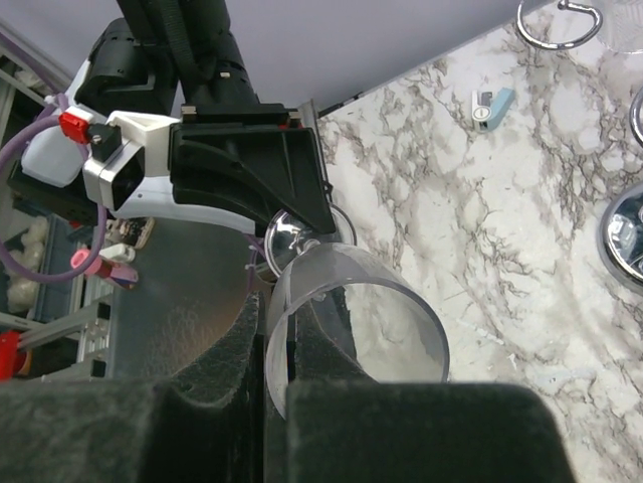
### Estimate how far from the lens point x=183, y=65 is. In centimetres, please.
31.8 centimeters

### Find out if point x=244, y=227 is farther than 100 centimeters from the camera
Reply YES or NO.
NO

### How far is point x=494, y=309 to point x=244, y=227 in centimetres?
32.9 centimeters

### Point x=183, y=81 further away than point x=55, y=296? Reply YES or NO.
NO

